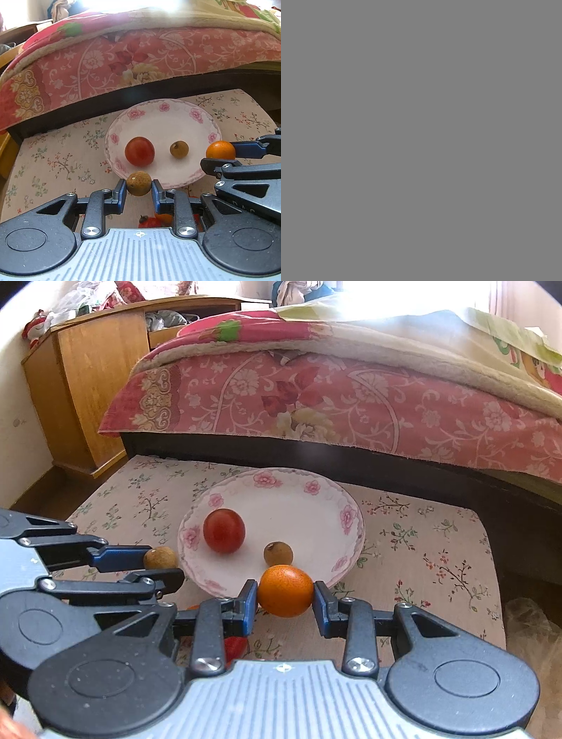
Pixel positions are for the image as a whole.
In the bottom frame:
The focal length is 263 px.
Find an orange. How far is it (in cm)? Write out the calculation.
Pixel: (285, 590)
Edge pixels: (279, 616), (292, 565)
Apparent size = √((292 − 279)² + (616 − 565)²) = 53 px
Physical size ≈ 2.7 cm
Distance = focal length × physical size ÷ apparent size = 263 × 2.7 ÷ 53 = 13.4 cm
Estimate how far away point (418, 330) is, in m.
0.23
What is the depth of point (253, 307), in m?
1.10
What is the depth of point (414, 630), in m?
0.07
